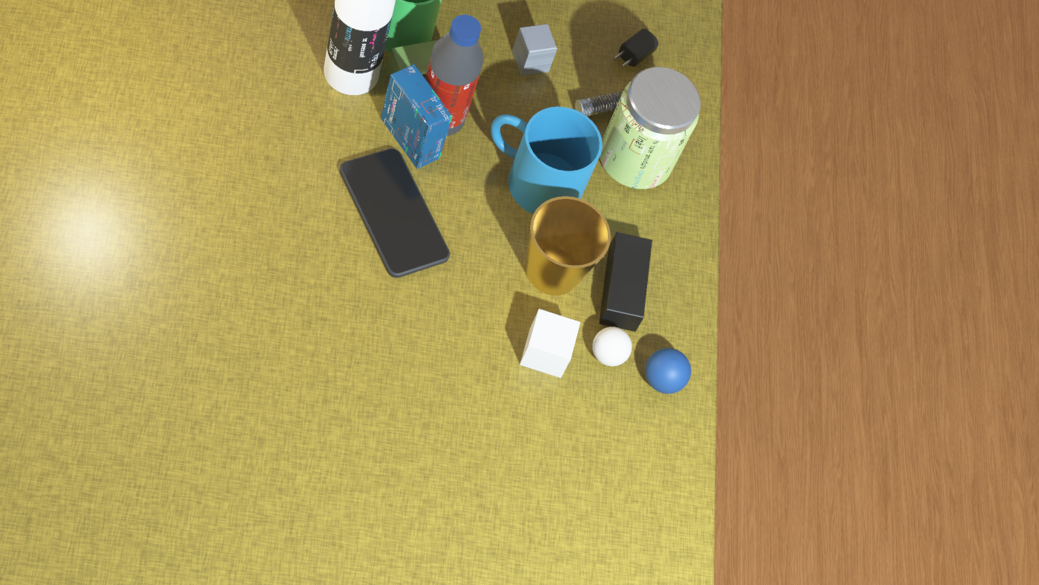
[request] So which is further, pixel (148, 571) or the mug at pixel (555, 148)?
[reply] The mug at pixel (555, 148), by depth.
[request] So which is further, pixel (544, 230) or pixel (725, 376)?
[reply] Pixel (725, 376), by depth.
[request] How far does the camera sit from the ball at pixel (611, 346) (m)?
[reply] About 1.66 m.
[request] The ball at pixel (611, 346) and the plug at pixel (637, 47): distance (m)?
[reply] It comes to 0.38 m.
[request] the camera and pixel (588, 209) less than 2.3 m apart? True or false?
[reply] True
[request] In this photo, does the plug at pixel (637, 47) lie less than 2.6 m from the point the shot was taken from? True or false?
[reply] True
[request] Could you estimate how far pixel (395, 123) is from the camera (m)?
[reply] Around 1.75 m.
